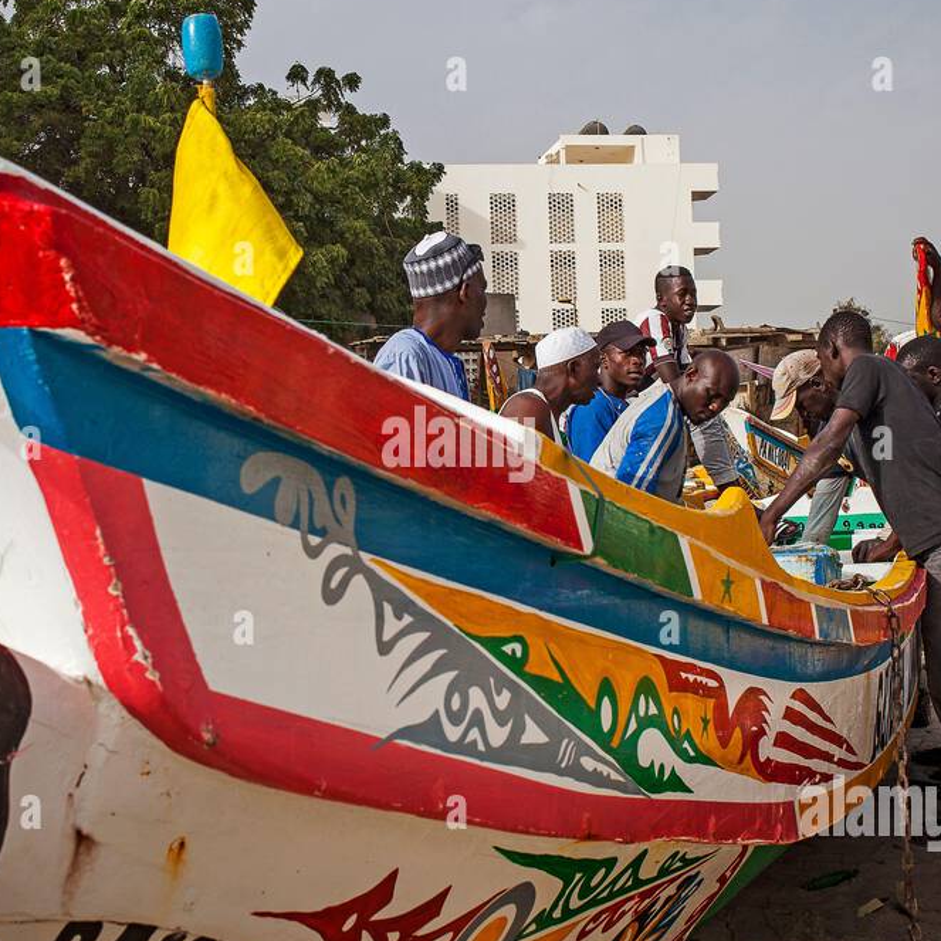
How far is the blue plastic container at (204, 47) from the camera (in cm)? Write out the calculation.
Endpoints: (201, 12), (204, 83)
Real span ≈ 24.4 cm
Span in pixels = √((204 - 201)² + (83 - 12)²) = 71 px
Focal length ≈ 1440 px
Distance from the camera = focal length · real span / span in pixels = 1440 · 24.4 / 71 = 494.9 cm
